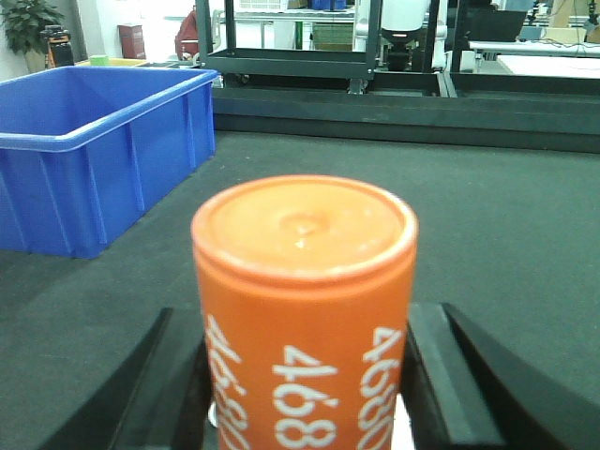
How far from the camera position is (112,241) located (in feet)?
2.137

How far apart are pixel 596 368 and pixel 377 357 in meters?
0.463

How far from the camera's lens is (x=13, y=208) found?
59.0cm

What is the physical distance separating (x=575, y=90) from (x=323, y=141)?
0.930 metres

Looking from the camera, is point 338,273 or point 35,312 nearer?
point 338,273

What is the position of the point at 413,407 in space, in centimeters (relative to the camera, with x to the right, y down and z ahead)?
(2.2, 3.9, 9.1)

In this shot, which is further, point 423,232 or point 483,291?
point 423,232

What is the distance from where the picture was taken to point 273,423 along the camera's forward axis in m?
0.087

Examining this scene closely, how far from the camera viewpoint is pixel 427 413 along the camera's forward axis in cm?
8.1

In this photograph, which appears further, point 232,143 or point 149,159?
point 232,143

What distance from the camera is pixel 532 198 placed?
77.5 cm

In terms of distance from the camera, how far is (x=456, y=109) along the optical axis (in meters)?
1.001

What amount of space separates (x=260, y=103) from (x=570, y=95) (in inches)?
38.74

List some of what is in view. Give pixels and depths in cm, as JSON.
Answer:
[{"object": "orange capacitor", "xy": [305, 281], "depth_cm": 7.4}]

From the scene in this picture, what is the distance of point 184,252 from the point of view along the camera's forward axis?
0.628 m

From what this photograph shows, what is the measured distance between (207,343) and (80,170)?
53.8cm

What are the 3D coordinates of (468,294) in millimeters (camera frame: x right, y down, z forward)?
(197, 102, 546)

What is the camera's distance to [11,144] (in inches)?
21.22
